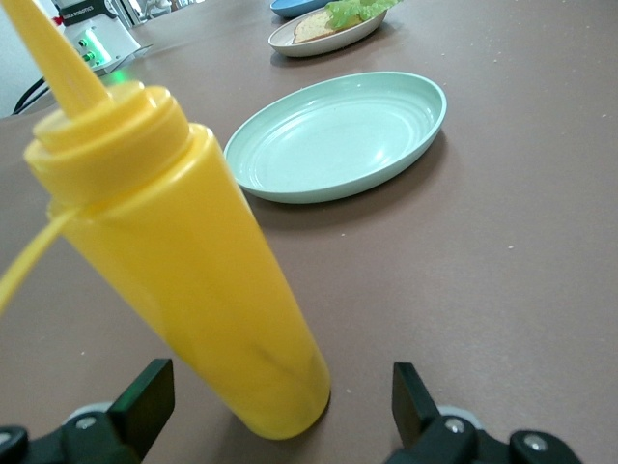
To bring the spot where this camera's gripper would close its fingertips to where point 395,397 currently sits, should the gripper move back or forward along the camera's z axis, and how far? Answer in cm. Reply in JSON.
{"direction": "back", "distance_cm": 2.2}

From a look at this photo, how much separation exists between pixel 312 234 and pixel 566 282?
0.151m

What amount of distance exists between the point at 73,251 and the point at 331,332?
273 millimetres

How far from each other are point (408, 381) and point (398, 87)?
0.305 metres

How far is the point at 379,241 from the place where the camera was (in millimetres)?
241

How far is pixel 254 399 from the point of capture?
0.446 feet

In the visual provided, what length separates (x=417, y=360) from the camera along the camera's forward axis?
177 mm

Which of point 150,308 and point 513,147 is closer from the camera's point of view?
point 150,308

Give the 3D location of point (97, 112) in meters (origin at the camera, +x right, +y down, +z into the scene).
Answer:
(-0.045, -0.025, 0.077)

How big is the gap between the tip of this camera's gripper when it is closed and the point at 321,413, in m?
0.025

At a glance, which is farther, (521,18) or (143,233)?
(521,18)

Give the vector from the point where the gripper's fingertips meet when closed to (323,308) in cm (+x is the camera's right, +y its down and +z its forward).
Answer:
(1.8, -1.6, 5.1)

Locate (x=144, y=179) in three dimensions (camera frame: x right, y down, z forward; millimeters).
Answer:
(-36, -12, 81)

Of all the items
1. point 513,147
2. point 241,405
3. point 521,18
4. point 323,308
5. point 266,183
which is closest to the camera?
point 241,405

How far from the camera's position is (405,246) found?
23.2 centimetres

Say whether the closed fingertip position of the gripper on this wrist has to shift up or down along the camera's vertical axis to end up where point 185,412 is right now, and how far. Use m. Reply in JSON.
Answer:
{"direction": "down", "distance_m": 0.033}

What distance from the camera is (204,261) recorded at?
9.5 cm

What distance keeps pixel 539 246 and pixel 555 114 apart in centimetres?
14.5

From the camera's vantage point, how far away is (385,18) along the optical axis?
594 millimetres

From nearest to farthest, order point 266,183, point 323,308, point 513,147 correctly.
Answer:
point 323,308 < point 513,147 < point 266,183

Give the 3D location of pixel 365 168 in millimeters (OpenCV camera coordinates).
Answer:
(42, -51, 293)

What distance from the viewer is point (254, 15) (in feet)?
3.051

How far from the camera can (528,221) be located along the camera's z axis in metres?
0.218

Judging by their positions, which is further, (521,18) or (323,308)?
(521,18)

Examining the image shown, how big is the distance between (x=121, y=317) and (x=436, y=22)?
53.4 cm

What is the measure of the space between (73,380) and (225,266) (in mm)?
197

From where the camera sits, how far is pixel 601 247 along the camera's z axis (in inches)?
7.60
